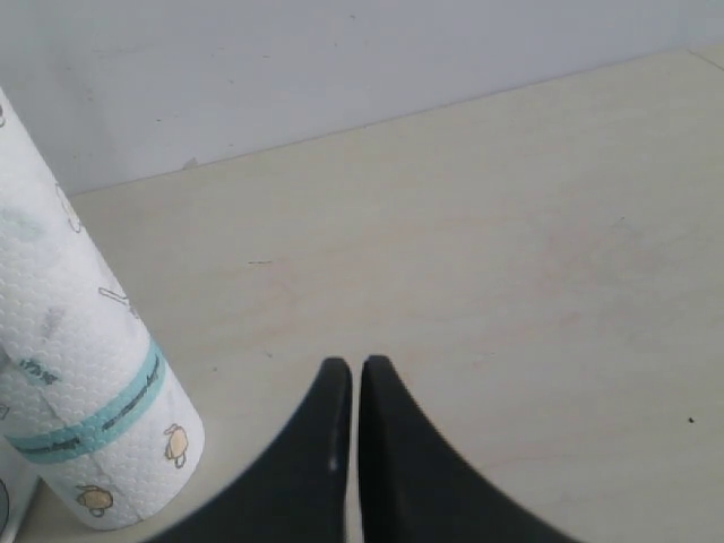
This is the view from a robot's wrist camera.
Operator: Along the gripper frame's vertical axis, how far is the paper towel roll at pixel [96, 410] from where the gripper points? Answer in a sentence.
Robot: In gripper coordinates, the vertical correction needed to align with the paper towel roll at pixel [96, 410] is 0.095 meters down.
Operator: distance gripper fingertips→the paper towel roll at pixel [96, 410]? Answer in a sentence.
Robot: Measured at the fingertips, my distance to the paper towel roll at pixel [96, 410] is 0.200 meters.
